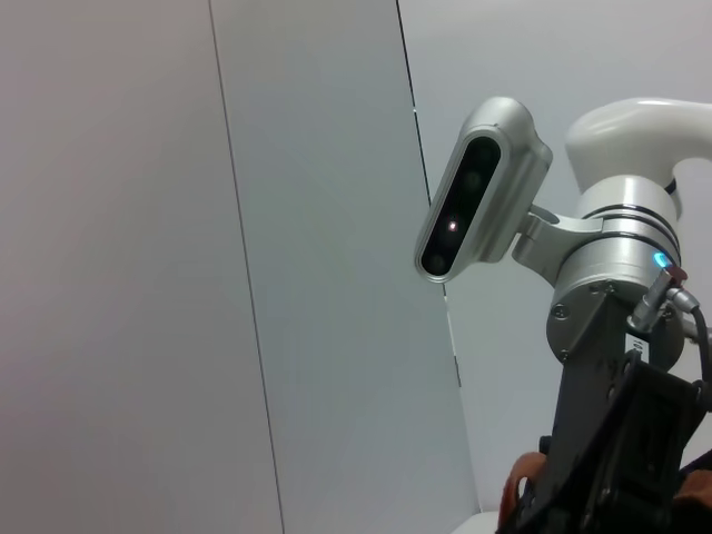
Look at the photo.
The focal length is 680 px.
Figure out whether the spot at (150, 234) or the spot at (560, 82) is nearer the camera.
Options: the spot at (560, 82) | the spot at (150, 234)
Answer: the spot at (150, 234)
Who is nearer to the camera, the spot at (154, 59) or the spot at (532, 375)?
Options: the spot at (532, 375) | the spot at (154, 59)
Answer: the spot at (154, 59)
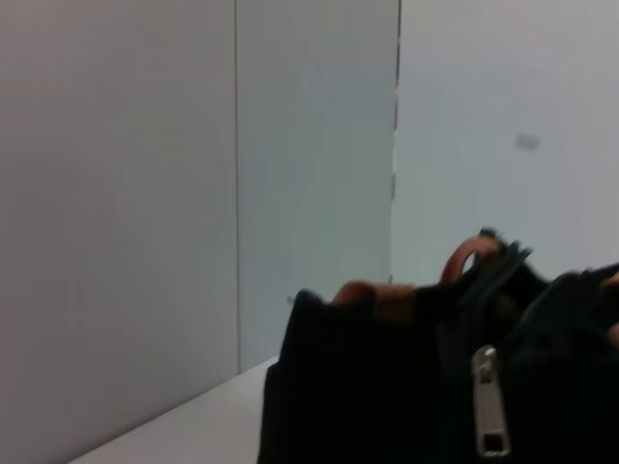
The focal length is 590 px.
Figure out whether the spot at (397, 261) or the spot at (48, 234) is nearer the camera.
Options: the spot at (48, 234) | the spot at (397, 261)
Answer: the spot at (48, 234)
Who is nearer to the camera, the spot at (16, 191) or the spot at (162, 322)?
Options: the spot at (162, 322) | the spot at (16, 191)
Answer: the spot at (16, 191)
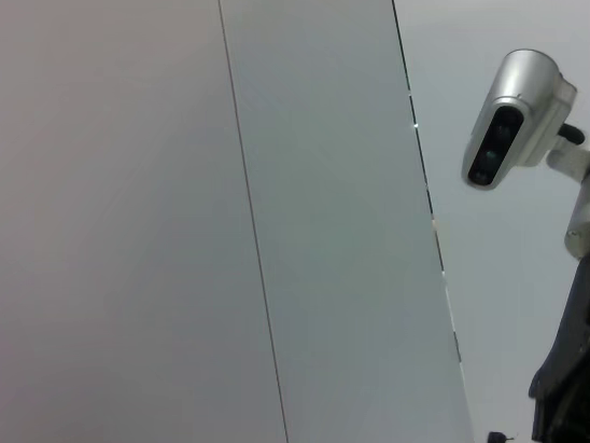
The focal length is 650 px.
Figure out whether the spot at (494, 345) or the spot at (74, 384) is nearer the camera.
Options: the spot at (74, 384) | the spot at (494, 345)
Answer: the spot at (74, 384)
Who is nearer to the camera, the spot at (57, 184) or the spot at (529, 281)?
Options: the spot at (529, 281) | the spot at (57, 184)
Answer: the spot at (57, 184)
